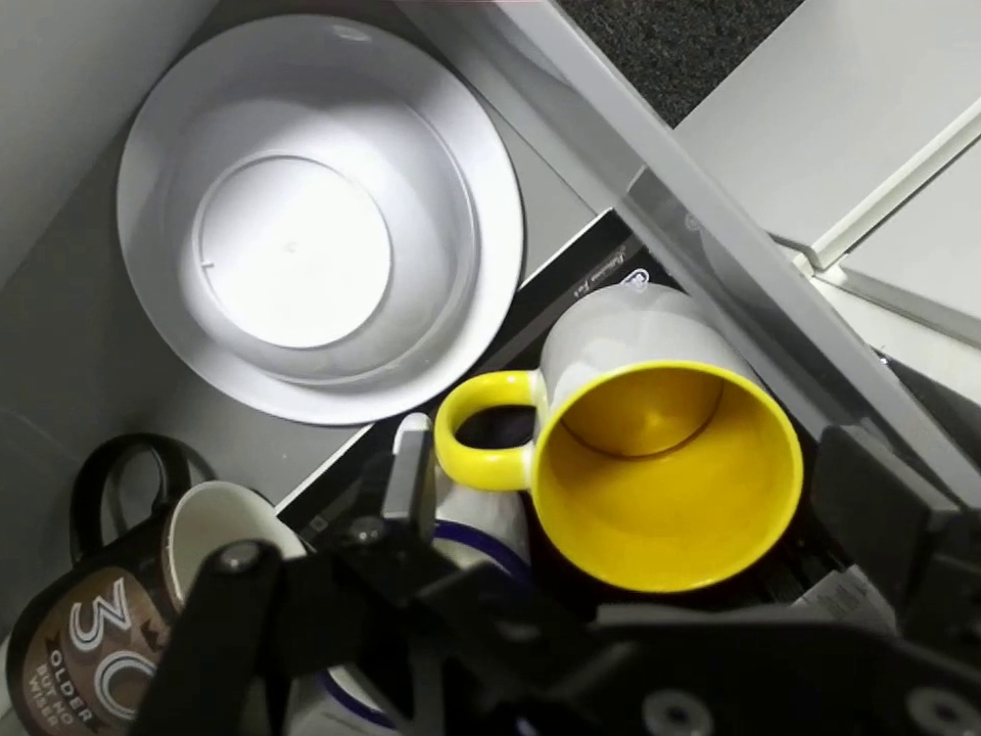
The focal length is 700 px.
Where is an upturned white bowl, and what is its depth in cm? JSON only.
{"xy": [290, 250], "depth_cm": 24.9}
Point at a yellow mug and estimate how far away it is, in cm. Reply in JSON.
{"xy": [668, 490], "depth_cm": 27.5}
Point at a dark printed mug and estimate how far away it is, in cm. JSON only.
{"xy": [86, 633], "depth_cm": 26.3}
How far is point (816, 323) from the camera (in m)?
0.235
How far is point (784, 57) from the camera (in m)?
0.696
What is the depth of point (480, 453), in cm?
24.0
